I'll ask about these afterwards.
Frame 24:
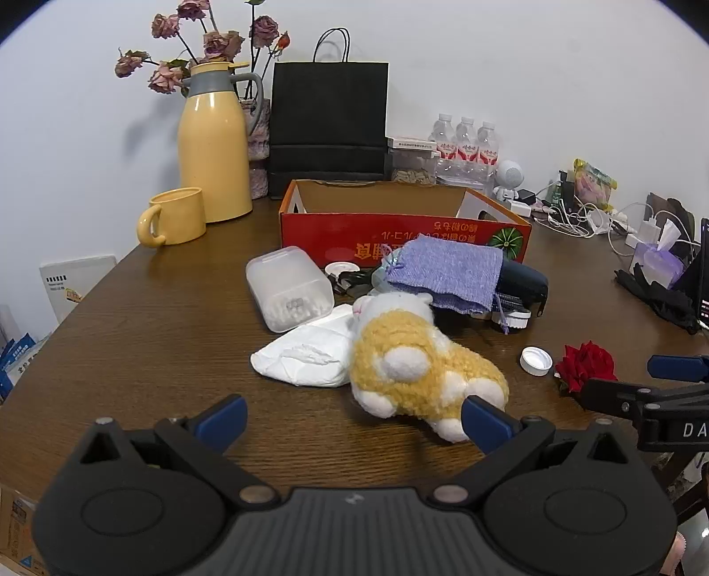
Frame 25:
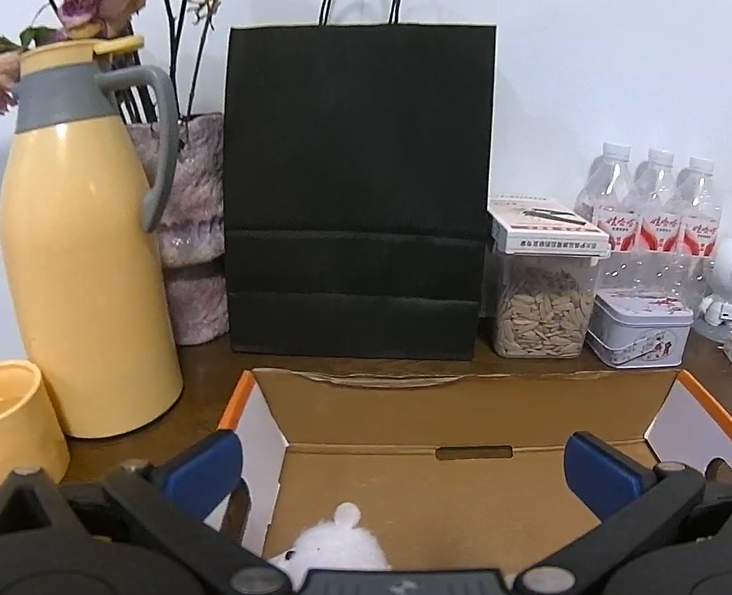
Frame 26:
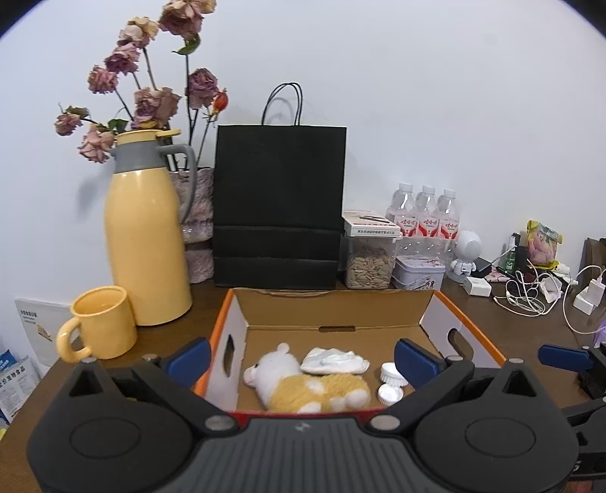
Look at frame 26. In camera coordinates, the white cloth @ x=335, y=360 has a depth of 301 mm.
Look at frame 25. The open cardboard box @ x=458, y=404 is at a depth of 343 mm.
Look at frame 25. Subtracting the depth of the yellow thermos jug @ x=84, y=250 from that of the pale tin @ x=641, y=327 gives 135 mm.
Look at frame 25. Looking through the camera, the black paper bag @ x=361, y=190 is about 456 mm away.
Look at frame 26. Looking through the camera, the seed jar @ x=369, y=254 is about 563 mm away.
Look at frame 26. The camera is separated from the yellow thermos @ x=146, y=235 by 373 mm.
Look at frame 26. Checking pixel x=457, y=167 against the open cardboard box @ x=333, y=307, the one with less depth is the open cardboard box @ x=333, y=307.
